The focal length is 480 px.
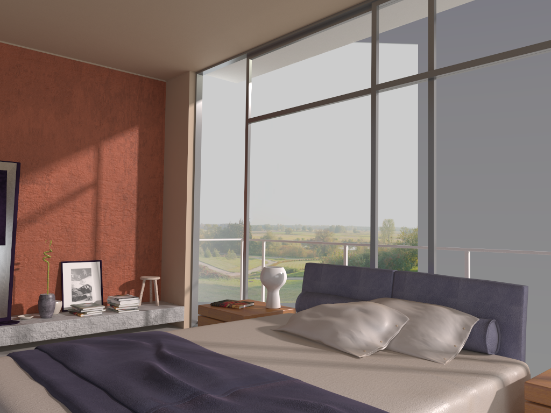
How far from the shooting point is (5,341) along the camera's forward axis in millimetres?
4464

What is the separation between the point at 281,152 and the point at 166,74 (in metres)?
17.0

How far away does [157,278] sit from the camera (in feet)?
19.0

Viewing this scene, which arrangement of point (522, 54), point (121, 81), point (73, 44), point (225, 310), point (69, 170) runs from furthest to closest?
point (121, 81) > point (69, 170) > point (73, 44) > point (225, 310) > point (522, 54)

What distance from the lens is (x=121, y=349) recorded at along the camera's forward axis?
2.46 m

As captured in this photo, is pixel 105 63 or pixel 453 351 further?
pixel 105 63

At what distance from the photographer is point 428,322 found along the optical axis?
8.72 ft

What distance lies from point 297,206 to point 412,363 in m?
20.5

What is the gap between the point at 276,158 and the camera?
75.2ft

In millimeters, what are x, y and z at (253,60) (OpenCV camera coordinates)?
(-251, -1685, 5504)

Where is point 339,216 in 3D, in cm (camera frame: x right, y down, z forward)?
(309, 50, 2296)

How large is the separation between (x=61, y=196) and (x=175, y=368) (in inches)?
154

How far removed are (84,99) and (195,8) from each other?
2125 millimetres

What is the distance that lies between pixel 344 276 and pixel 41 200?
11.7 feet

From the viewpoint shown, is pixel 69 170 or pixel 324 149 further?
pixel 324 149

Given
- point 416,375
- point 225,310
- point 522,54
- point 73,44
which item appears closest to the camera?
point 416,375

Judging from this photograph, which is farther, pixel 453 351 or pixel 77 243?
pixel 77 243

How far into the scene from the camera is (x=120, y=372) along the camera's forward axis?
6.82 feet

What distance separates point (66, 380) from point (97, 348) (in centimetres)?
45

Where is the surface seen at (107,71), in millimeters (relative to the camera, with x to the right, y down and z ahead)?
(-2033, -1635, 5787)

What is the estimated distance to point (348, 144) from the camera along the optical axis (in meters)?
23.1

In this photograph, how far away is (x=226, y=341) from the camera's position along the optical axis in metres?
2.79

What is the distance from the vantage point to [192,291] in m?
5.81
